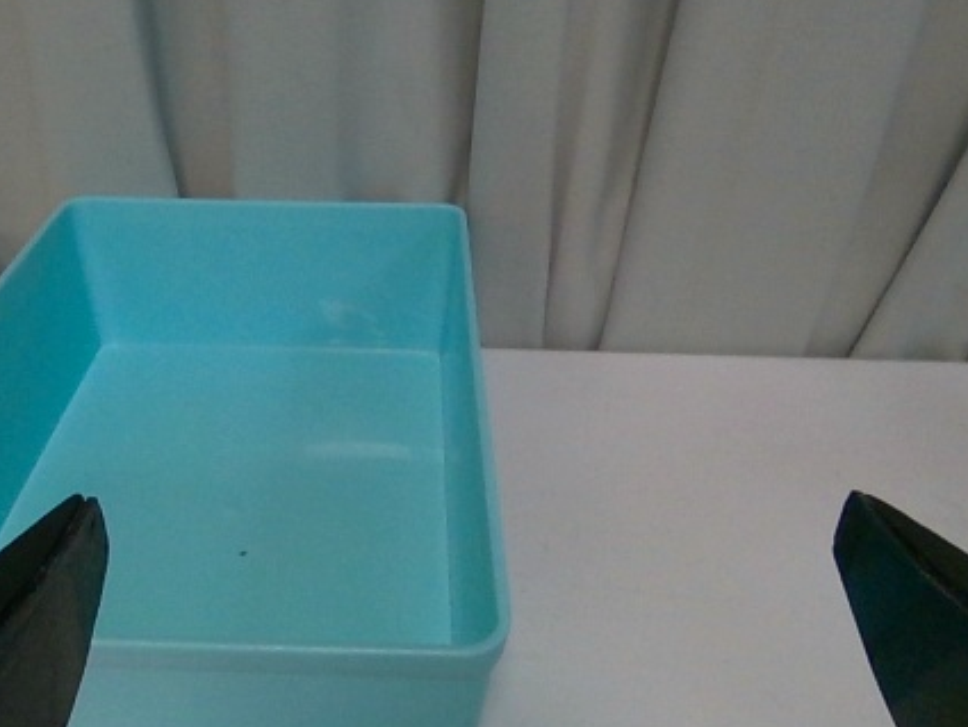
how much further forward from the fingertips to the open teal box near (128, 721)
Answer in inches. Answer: 4.2
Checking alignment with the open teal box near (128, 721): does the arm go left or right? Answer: left
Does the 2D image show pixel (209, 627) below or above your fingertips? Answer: below
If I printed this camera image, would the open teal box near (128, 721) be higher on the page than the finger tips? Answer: no
